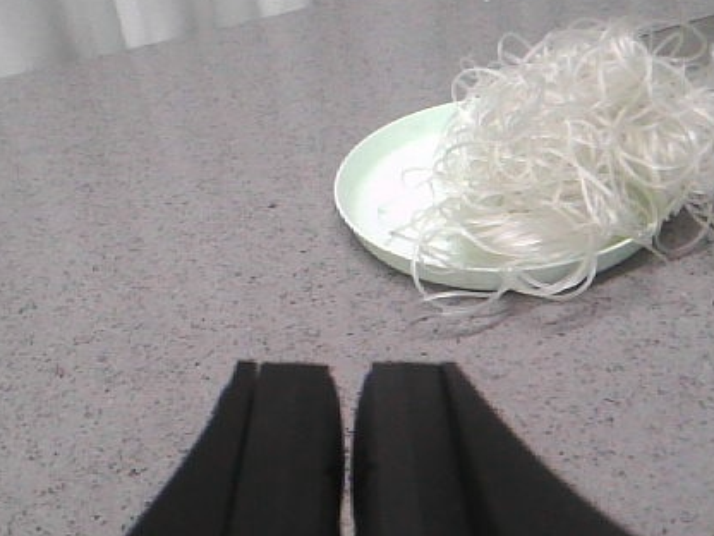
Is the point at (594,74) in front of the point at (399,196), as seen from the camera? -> yes
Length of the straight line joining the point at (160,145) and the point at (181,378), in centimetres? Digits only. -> 25.1
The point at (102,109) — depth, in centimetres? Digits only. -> 65.8
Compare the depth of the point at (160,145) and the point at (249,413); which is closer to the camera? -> point at (249,413)
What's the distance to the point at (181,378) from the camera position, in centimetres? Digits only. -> 38.6
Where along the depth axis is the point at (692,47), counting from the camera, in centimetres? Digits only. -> 51.9
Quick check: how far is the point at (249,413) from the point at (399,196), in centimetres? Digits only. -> 38.9
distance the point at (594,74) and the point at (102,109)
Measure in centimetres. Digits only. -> 40.2
